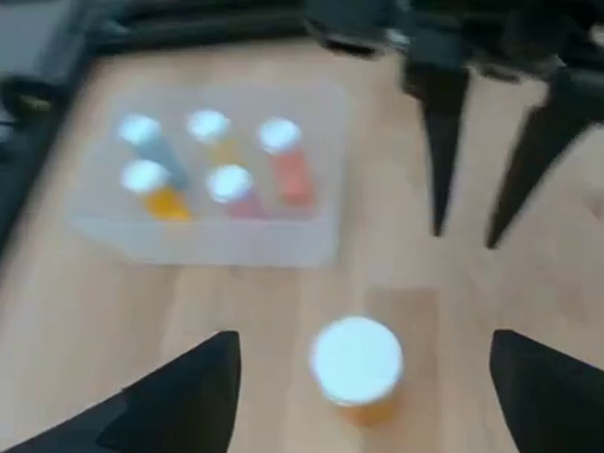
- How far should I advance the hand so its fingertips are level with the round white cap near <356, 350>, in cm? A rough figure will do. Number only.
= 12
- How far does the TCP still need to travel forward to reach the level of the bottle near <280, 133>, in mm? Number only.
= 243
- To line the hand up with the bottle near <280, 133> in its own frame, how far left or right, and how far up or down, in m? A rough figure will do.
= left by 0.04 and up by 0.03
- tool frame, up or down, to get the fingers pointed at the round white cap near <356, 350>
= down
